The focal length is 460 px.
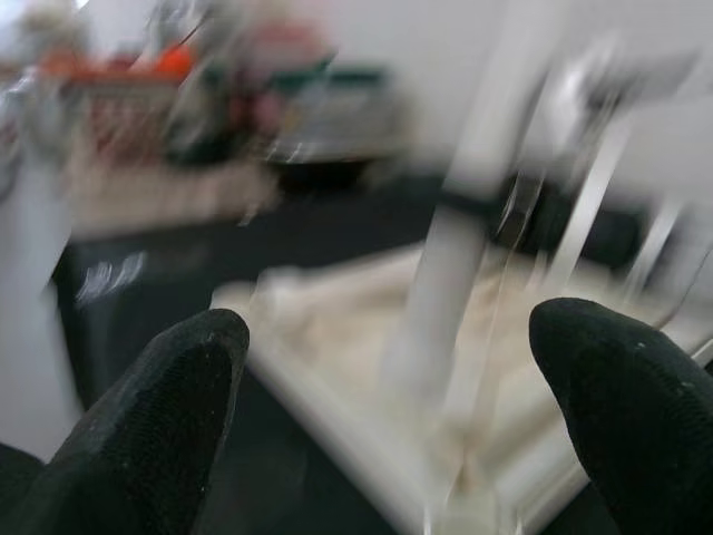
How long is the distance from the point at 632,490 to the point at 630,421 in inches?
0.42

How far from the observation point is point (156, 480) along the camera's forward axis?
0.203 ft

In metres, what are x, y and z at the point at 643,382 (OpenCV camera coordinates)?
(0.044, 0.017, 0.070)

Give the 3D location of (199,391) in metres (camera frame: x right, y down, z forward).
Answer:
(-0.027, 0.020, 0.076)

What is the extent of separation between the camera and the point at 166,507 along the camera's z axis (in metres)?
0.064

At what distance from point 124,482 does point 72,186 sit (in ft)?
4.211

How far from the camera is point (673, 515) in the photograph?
0.210ft

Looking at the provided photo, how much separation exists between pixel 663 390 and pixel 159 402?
74 mm

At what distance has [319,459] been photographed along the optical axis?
1.150 feet

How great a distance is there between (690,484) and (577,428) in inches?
0.94

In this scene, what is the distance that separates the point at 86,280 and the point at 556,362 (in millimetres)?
685

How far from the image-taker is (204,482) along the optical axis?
0.075 m

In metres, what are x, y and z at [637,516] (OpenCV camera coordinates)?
(0.043, 0.038, 0.070)

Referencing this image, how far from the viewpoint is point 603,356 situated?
7.8cm

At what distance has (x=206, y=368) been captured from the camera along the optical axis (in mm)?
79

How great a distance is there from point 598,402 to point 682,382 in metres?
0.017

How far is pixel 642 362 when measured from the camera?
7.1cm

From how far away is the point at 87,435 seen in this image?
2.37 inches
